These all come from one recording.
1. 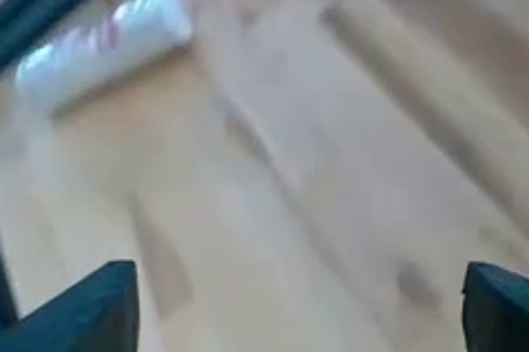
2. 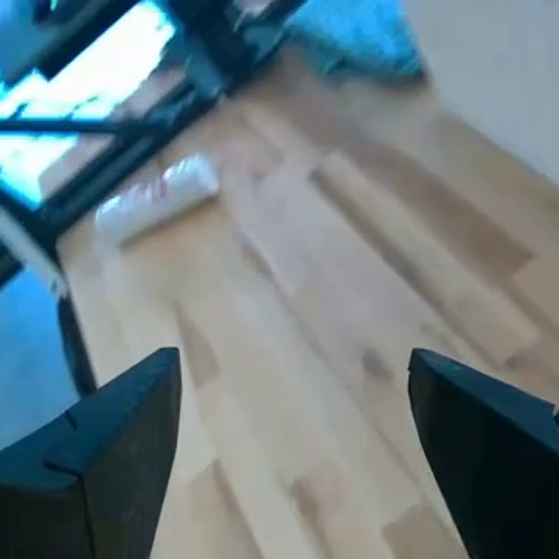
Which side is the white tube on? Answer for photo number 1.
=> left
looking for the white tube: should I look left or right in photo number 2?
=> left
